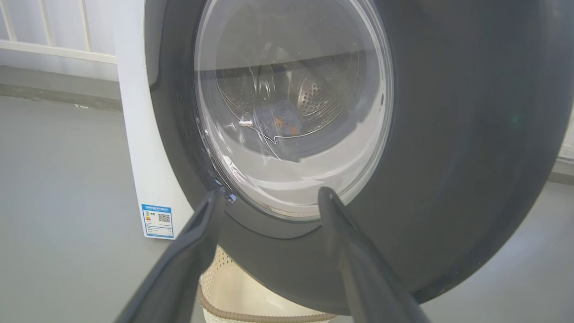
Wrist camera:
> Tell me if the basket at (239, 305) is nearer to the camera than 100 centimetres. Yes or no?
Yes
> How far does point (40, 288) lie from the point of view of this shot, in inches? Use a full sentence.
The distance from the camera to point (40, 288) is 17.5 inches.
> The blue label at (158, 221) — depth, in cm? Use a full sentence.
In camera coordinates, the blue label at (158, 221) has a depth of 54.8 centimetres.
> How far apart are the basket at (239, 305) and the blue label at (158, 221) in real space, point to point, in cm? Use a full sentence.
Taking depth into account, the basket at (239, 305) and the blue label at (158, 221) are 25.9 centimetres apart.
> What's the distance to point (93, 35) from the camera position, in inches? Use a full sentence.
The depth of point (93, 35) is 38.0 inches.
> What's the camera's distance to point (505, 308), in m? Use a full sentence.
The depth of point (505, 308) is 0.624 metres.
